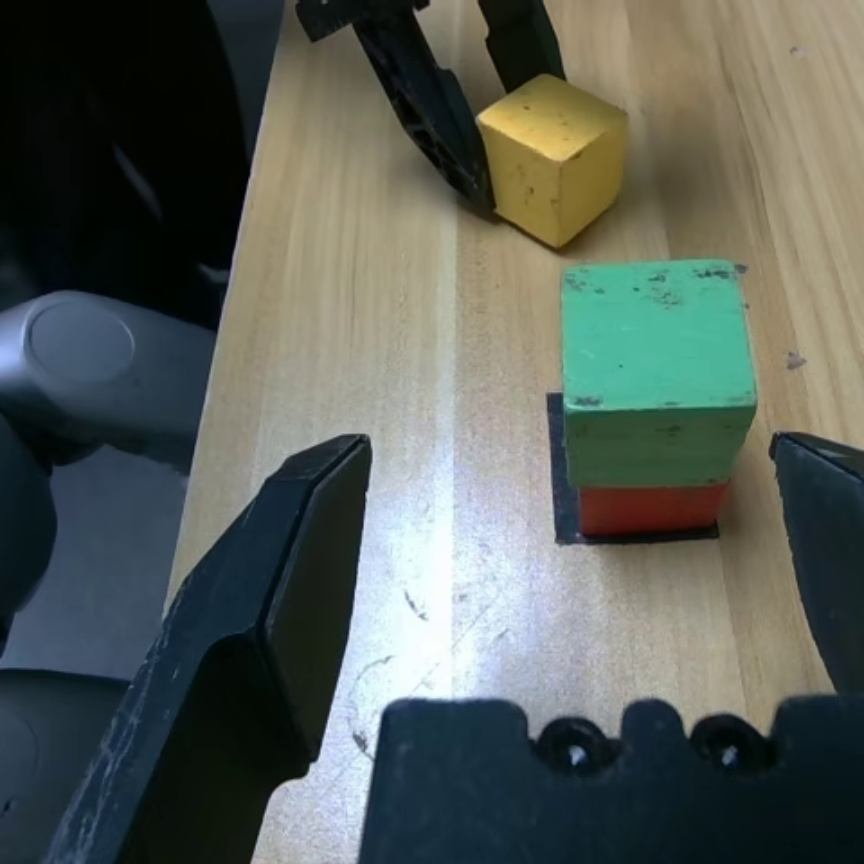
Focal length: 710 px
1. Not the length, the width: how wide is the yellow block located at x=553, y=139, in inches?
2.4
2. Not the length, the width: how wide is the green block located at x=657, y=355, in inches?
1.6
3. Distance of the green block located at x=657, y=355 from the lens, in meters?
0.154
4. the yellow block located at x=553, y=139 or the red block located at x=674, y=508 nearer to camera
red block
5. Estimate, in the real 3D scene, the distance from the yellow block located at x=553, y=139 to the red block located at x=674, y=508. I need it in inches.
5.4
